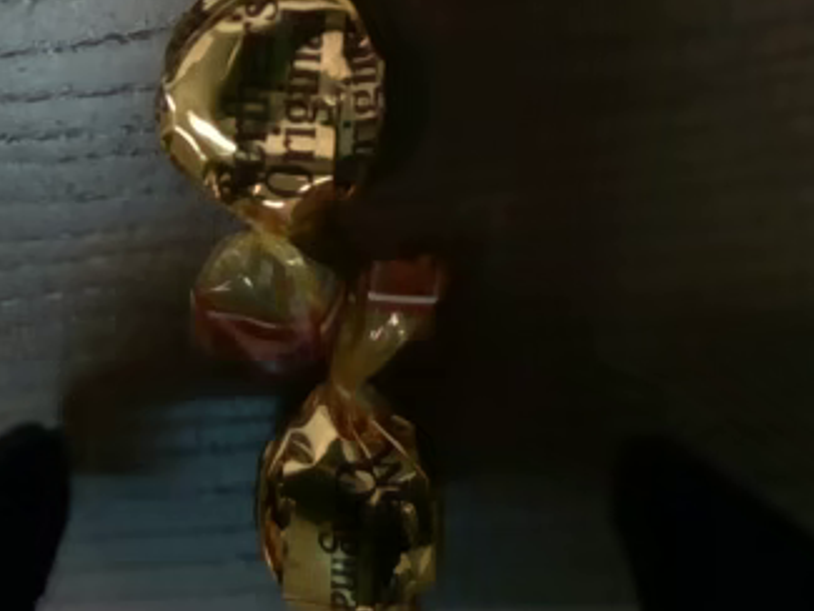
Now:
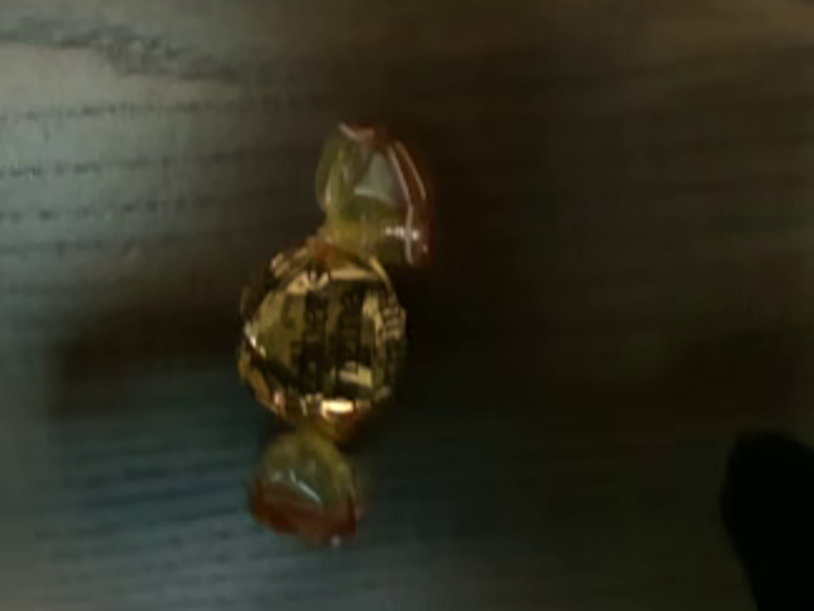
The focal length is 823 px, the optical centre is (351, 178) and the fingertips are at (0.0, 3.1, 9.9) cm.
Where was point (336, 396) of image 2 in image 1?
[287, 172]
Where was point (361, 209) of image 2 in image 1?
out of view
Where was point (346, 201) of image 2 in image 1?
out of view
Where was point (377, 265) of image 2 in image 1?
out of view
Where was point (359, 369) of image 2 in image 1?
[317, 131]
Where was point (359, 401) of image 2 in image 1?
[318, 177]
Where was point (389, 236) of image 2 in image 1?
out of view
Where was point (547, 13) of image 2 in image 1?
out of view
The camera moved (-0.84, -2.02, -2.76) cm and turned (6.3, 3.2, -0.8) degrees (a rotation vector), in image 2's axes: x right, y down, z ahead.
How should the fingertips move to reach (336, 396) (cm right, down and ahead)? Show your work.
Match in image 1: (287, 172)
Lens distortion: small
With the camera's turn undone = (287, 172) rotated by (-6.3, -3.2, 0.8) degrees = (239, 262)
Shift in y = 262 − 396 = -134 px
Pixels from centre = 262 − 178 = 84 px
Depth = (focal length × move down − pixels from centre × move ahead) / shift = (823 × (-2.02) − 84 × (-2.76)) / (-134) = (-1662.46 − (-231.84)) / (-134) = -1430.62 / (-134) = 10.7 cm
Right of the camera = (x − centre x) × depth / focal length = (336 − 351) × 10.7 / 823 = -0.2 cm
Down from the camera = (y − centre y) × depth / focal length = (396 − 178) × 10.7 / 823 = 2.8 cm
From the fingertips = (right, down, depth) − fingertips = (-0.2, 2.8, 10.7) − (0.0, 3.1, 9.9) = (-0.2, -0.3, 0.8) cm
Is that point where the fingertips would close? maybe
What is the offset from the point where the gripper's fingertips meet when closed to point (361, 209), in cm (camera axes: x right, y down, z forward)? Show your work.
Match in image 1: out of view, so can't triangulate
Estimated depth ≈ 10.7 cm
Right of the camera = (x − centre x) × depth / focal length = (361 − 351) × 10.7 / 823 = 0.1 cm
Down from the camera = (y − centre y) × depth / focal length = (209 − 178) × 10.7 / 823 = 0.4 cm
From the fingertips = (right, down, depth) − fingertips = (0.1, 0.4, 10.7) − (0.0, 3.1, 9.9) = (0.1, -2.7, 0.8) cm
Is that point where the fingertips would close? no
